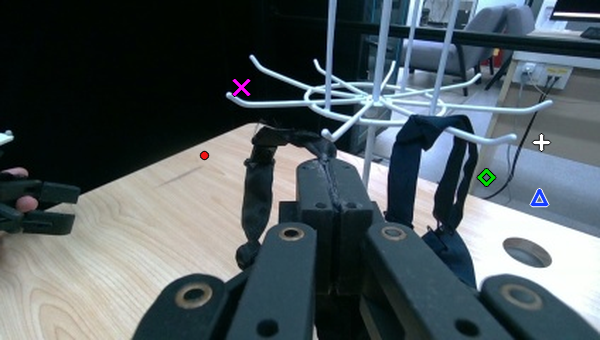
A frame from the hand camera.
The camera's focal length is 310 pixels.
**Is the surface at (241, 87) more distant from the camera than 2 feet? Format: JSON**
{"answer": true}

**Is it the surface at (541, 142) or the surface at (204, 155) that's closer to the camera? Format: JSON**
{"answer": "surface at (204, 155)"}

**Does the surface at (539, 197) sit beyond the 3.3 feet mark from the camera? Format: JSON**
{"answer": true}

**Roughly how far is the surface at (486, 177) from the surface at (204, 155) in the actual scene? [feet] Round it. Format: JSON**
{"answer_ft": 5}

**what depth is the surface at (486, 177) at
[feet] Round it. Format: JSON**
{"answer_ft": 5}

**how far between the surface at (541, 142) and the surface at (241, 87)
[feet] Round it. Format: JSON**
{"answer_ft": 4}

